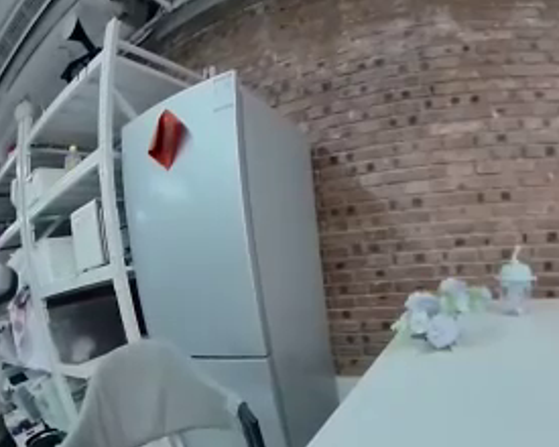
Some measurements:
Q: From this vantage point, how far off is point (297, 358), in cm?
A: Roughly 102.8cm from the viewpoint.
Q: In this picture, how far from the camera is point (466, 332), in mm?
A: Close to 606mm.
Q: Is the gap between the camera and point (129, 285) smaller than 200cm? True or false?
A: true
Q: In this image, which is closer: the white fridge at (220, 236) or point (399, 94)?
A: The white fridge at (220, 236) is closer to the camera.
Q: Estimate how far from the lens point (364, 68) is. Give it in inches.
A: 54.6in or so.
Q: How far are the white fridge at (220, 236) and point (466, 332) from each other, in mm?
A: Straight line: 729mm.
